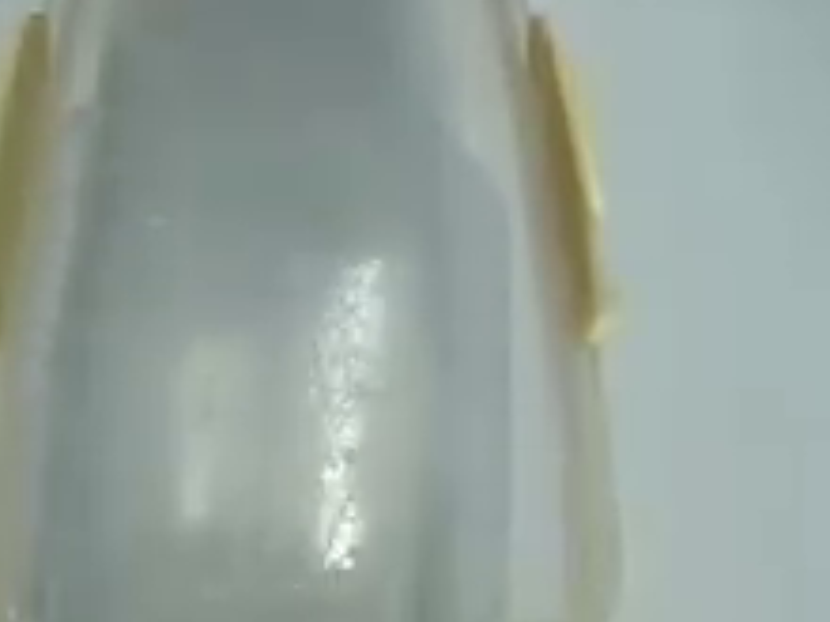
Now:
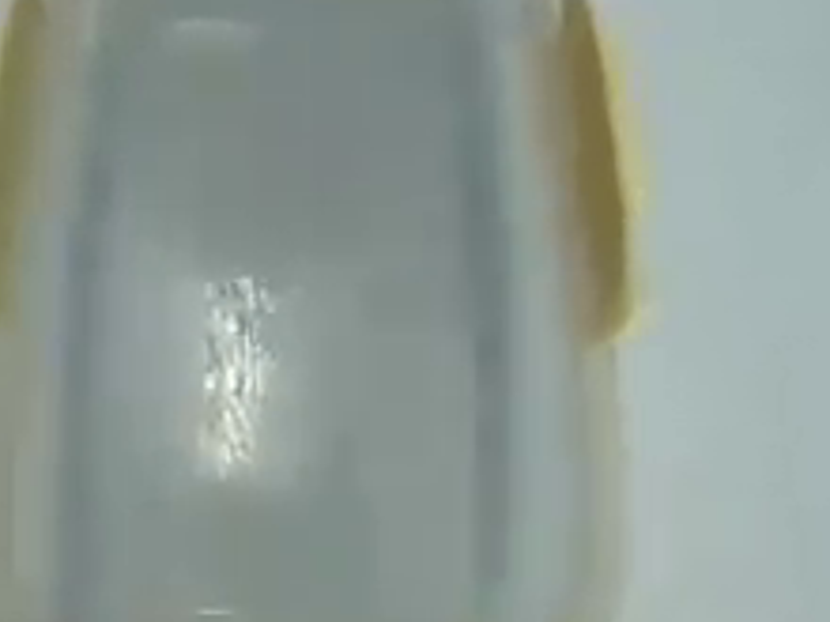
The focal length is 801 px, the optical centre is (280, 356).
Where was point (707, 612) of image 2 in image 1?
out of view
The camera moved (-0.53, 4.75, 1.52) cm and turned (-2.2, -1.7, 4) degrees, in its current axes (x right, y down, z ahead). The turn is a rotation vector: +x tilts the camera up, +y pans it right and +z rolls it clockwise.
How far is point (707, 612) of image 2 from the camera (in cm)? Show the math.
Match in image 1: out of view, so can't triangulate
Estimated depth ≈ 18.5 cm
